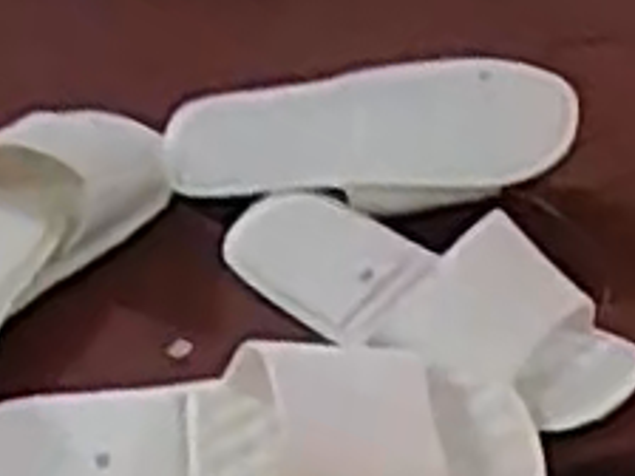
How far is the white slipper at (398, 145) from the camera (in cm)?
102.3
